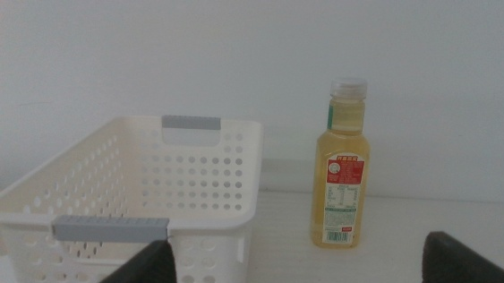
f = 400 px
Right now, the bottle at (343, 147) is 32.2 centimeters from the gripper tips.
